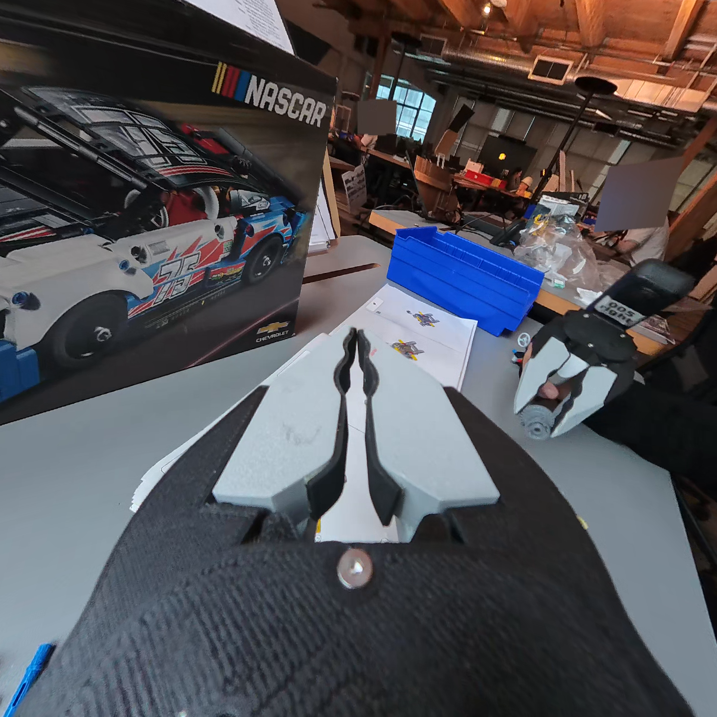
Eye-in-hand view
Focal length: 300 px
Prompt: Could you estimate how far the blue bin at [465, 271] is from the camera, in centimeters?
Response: 55.4 centimeters

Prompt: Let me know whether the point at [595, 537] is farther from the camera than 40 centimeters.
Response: no

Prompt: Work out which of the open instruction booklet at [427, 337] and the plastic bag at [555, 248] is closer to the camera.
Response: the open instruction booklet

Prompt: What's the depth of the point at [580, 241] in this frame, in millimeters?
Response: 736 millimeters

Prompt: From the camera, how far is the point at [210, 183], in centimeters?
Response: 22.9 centimeters

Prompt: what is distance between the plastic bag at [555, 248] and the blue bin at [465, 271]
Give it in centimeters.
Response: 34.5 centimeters

